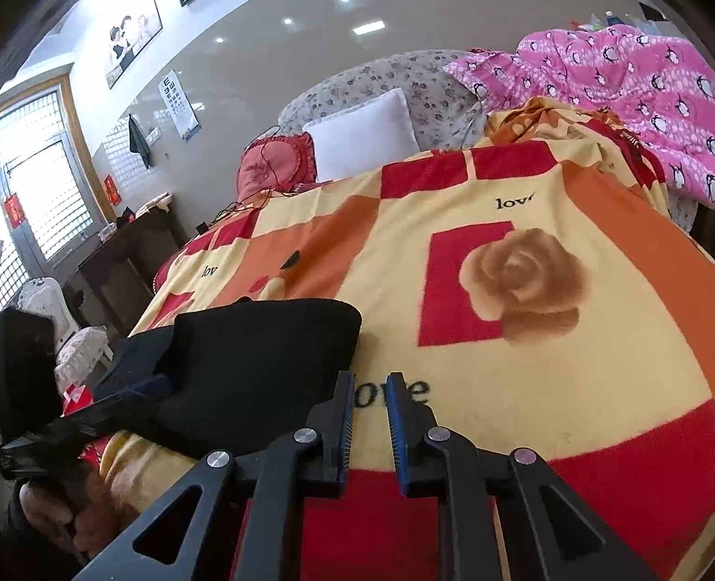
Prompt: Checking: how far is point (177,288) from my camera right now?
Response: Measured from the camera, point (177,288) is 462mm away.

Prompt: Checking: how far is the folded black pants at (263,359) from my camera right now?
Response: Measured from the camera, the folded black pants at (263,359) is 179mm away.

Prompt: Checking: how far is point (311,120) from my camera right now?
Response: Measured from the camera, point (311,120) is 995mm away.

Prompt: Checking: how far is point (198,363) from my camera right now?
Response: Measured from the camera, point (198,363) is 198mm away.

Prompt: Checking: how far is point (482,349) from my camera right now?
Response: Measured from the camera, point (482,349) is 155mm away.

Prompt: Checking: how far is point (273,387) from my camera right now?
Response: Measured from the camera, point (273,387) is 163mm away.

Prompt: Where along the depth axis is point (441,445), counting from the camera?
Response: Point (441,445) is at a depth of 71mm.

Prompt: Point (398,400) is how far from the camera?
Response: From where the picture was taken, point (398,400) is about 97mm away.

